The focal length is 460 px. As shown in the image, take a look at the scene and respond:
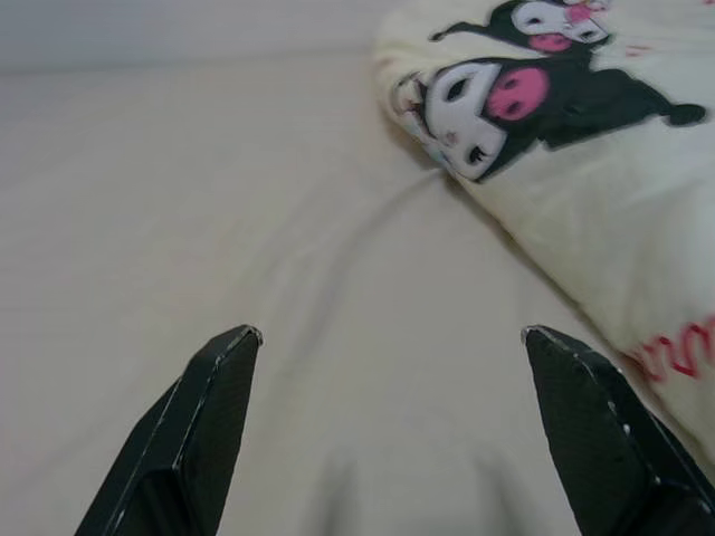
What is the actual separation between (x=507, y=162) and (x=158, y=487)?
1.041ft

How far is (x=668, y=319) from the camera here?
0.737 ft

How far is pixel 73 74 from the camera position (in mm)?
893

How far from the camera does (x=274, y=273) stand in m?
0.363

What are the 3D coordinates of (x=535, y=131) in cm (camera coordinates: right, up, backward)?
(12.1, 9.3, -31.0)

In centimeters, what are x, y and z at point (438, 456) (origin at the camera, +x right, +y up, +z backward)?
(4.3, -10.3, -24.3)

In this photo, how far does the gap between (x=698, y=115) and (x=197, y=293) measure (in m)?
0.351

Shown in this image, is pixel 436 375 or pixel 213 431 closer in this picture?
pixel 213 431

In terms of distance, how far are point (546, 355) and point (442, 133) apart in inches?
12.41

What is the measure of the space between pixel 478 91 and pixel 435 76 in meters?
0.062

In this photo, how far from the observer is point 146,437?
7.1 centimetres

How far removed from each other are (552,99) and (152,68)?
0.842 meters

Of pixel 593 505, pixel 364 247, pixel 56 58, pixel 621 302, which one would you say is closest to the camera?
pixel 593 505

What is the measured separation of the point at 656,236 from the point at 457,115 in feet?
0.607

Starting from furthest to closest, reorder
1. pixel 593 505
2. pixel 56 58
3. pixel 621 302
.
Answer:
pixel 56 58, pixel 621 302, pixel 593 505

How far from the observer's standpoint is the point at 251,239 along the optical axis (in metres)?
0.397

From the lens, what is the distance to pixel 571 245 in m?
0.291

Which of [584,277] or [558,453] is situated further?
[584,277]

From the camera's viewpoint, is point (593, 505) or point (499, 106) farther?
point (499, 106)

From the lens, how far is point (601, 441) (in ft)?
0.255

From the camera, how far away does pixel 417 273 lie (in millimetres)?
365

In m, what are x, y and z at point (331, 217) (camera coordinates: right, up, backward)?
(-0.026, 0.044, -0.411)

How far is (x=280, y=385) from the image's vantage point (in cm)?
29.1
